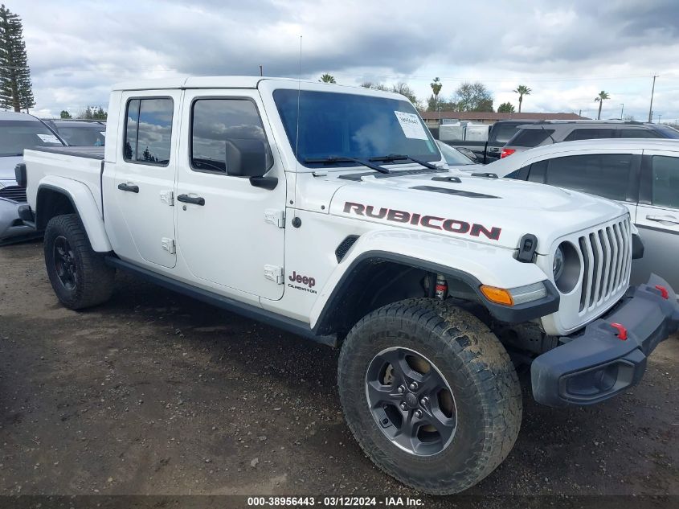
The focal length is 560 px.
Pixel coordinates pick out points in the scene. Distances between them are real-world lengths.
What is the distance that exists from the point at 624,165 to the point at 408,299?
293cm

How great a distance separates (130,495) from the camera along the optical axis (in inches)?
107

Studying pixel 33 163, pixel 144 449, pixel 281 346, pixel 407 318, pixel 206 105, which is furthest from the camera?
pixel 33 163

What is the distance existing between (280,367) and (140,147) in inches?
78.0

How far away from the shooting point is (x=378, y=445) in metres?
2.84

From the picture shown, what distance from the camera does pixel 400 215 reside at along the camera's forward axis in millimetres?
2742

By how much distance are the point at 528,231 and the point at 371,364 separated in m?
1.01

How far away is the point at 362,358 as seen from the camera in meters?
2.81

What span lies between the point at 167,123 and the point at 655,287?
3.36m

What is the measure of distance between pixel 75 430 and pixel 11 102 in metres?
53.3

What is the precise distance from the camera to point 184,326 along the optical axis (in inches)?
193

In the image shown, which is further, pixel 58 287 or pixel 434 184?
pixel 58 287

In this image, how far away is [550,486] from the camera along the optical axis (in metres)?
2.84

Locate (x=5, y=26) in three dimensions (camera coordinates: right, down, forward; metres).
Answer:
(-28.41, -19.33, 47.22)

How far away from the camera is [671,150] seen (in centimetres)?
444

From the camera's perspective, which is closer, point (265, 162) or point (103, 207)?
point (265, 162)

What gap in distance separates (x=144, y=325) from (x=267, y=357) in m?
1.35

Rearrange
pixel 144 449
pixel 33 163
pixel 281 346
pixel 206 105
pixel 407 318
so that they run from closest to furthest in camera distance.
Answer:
pixel 407 318
pixel 144 449
pixel 206 105
pixel 281 346
pixel 33 163

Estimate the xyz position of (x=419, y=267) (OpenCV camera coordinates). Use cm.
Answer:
(37, 6, 255)

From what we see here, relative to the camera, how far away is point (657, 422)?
3459 mm

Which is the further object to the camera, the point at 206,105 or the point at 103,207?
the point at 103,207

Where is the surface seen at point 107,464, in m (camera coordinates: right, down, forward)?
(-1.23, 1.11, 2.95)

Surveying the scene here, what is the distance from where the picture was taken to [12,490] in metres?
2.73
